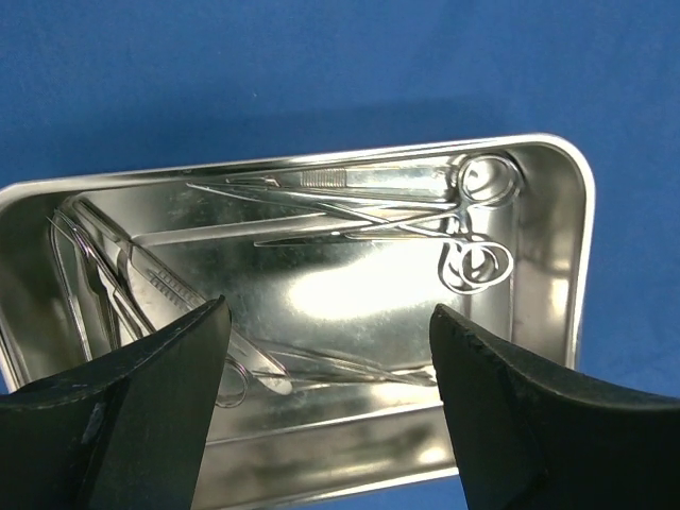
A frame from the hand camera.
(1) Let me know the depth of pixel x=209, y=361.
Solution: Approximately 0.127 m.
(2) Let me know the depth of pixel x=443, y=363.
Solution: Approximately 0.129 m.
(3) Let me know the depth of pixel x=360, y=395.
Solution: Approximately 0.231 m.
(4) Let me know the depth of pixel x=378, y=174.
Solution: Approximately 0.196 m.
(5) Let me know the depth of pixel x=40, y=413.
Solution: Approximately 0.054 m.
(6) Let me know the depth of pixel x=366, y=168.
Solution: Approximately 0.195 m.
